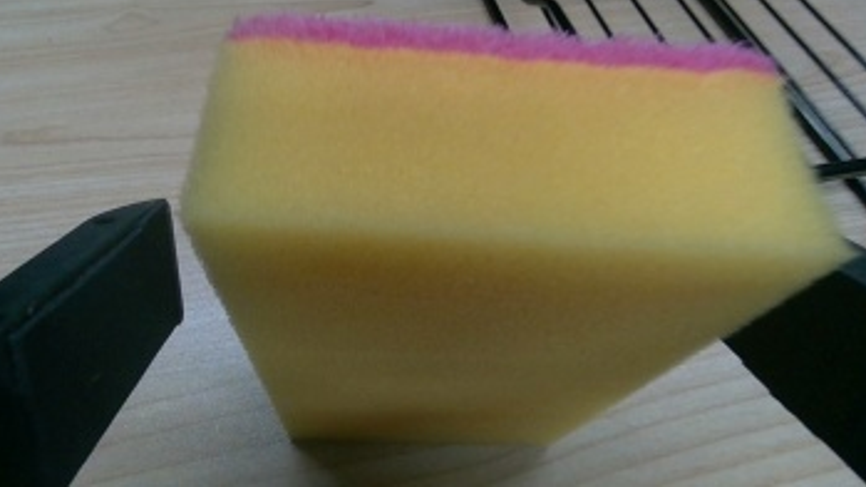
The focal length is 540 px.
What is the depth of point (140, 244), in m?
0.079
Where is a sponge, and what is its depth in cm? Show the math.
Position in the image: (504, 237)
Edge pixels: (186, 226), (839, 237)
Size in pixels = sqrt((839 - 186)^2 + (237 - 226)^2) = 653 px
Real size: about 6.2 cm
Depth = focal length * real size / size in pixels = 540 * 6.2 / 653 = 5.1 cm
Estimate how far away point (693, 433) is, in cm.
14.7
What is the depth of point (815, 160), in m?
0.203
